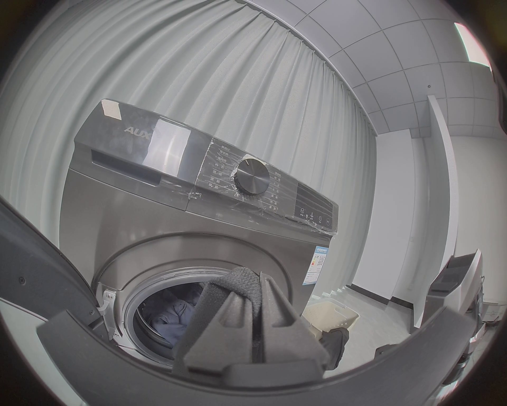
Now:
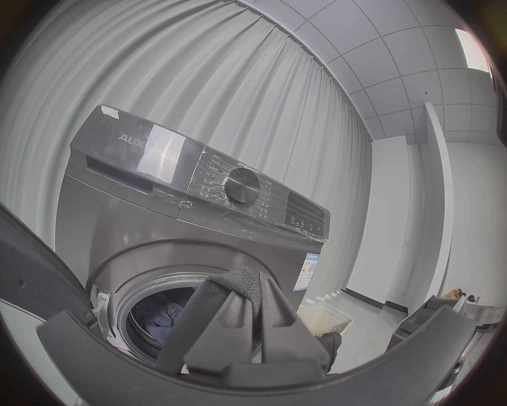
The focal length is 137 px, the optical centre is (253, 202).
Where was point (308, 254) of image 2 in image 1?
[317, 248]
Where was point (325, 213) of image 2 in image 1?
[334, 206]
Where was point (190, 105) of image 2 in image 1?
[193, 102]
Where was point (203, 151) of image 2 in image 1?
[212, 142]
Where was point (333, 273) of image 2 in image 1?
[339, 269]
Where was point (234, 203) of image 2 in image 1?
[244, 194]
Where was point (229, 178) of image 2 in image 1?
[238, 169]
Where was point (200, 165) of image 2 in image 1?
[208, 156]
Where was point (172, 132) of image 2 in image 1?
[178, 124]
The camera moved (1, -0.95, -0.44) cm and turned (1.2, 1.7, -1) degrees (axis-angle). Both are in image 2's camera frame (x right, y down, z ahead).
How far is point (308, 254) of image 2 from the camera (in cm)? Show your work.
In image 1: (317, 248)
Lens distortion: too large to triangulate
Estimated depth ≈ 33.0 cm
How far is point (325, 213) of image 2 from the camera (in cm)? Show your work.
In image 1: (334, 206)
Lens distortion: too large to triangulate
Estimated depth ≈ 36.1 cm
